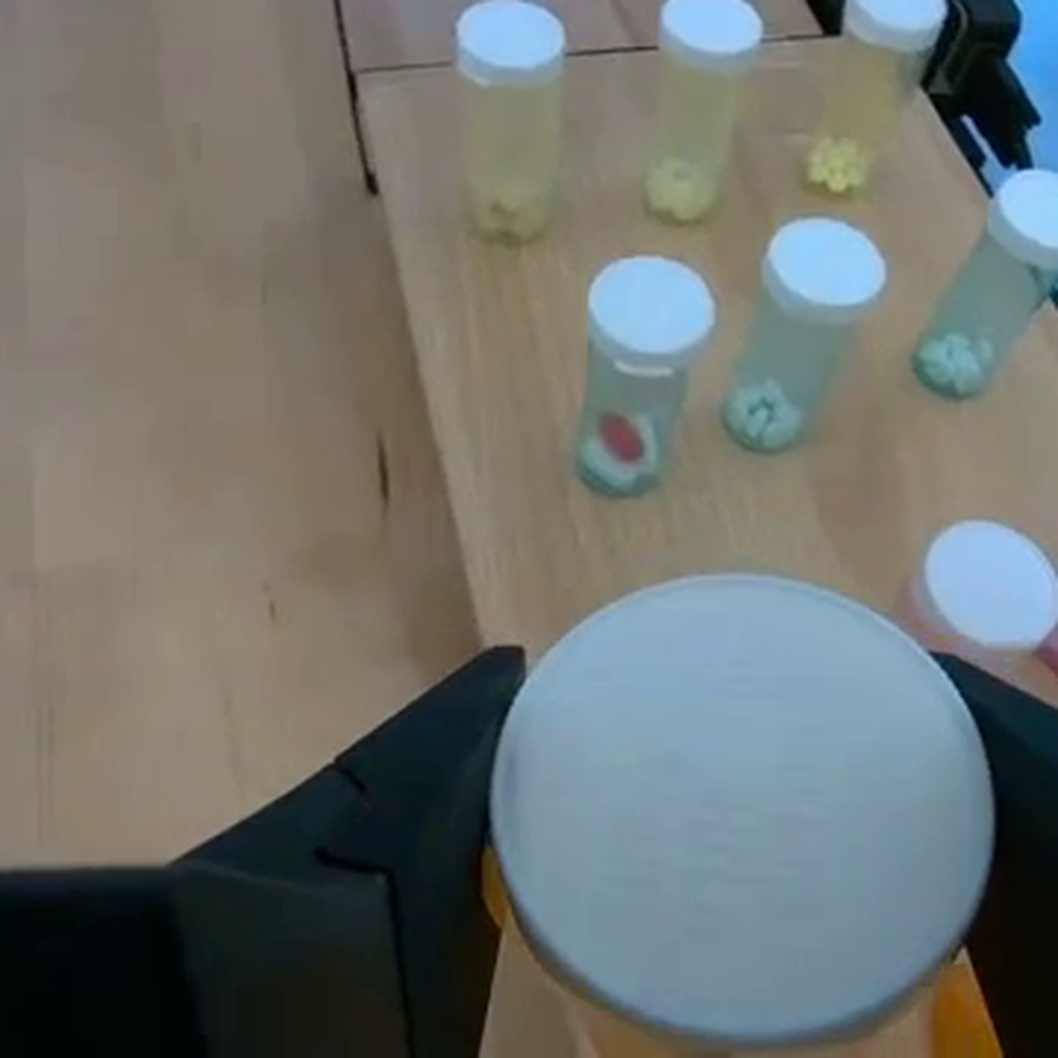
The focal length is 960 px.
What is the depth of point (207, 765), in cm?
24.8
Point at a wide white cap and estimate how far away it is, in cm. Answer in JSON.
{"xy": [742, 794], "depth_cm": 8.5}
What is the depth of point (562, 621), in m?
0.230
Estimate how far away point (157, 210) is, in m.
0.332
